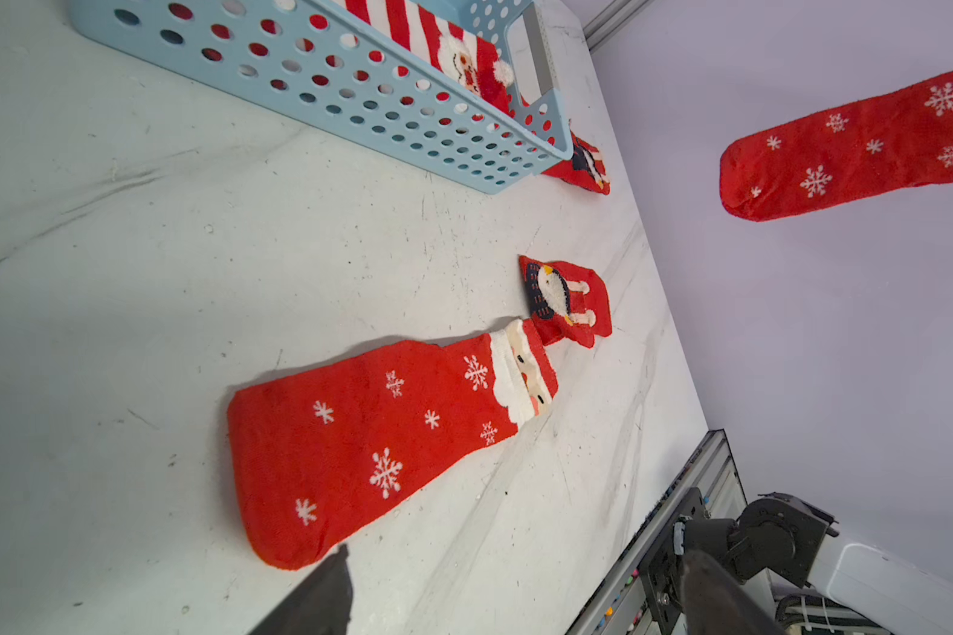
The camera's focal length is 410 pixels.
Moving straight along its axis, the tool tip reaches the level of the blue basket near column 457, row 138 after 25 cm.
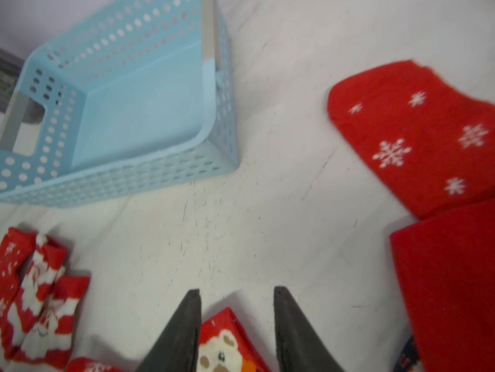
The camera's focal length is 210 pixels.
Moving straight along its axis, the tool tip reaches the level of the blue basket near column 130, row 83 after 29 cm.
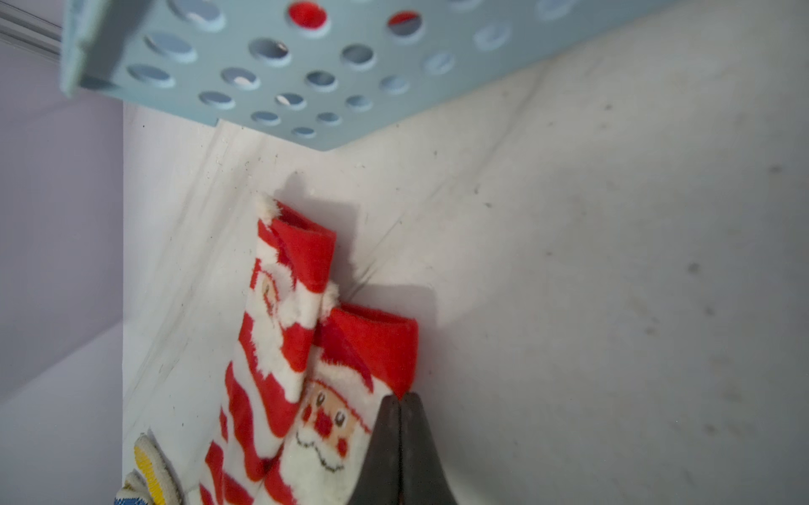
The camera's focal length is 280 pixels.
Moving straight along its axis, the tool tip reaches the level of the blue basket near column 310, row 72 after 3 cm.
